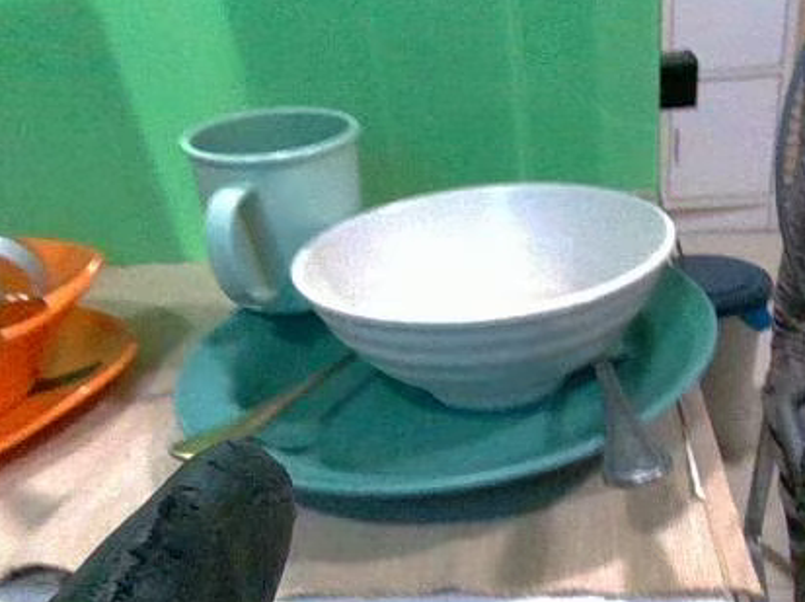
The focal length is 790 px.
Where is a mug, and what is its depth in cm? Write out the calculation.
Position in the image: (275, 170)
Endpoints: (205, 210), (357, 210)
Size in the image = 357 - 205 = 152 px
Real size ≈ 6.6 cm
Distance from the camera = focal length × real size / size in the image = 790 × 6.6 / 152 = 34.3 cm
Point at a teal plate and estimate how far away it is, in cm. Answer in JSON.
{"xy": [367, 435], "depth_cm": 31.4}
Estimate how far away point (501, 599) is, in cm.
23.9
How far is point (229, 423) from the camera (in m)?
0.301
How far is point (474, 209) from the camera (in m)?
0.372
